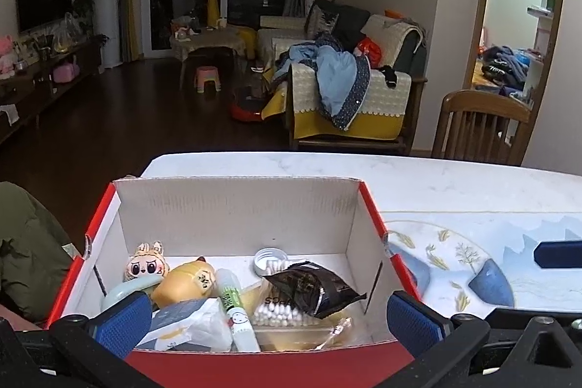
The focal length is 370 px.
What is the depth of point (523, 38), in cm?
293.3
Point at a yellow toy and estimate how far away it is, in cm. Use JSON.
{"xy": [190, 281], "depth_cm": 34.6}
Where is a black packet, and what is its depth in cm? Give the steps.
Position in the image: (313, 287)
Opposite edges: (299, 310), (326, 269)
Size in pixels = √((326 - 299)² + (310 - 269)²) = 49 px
Physical size ≈ 4.1 cm
Distance = focal length × physical size / size in pixels = 370 × 4.1 / 49 = 31.0 cm
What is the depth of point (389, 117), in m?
2.013
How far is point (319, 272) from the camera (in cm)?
30.1
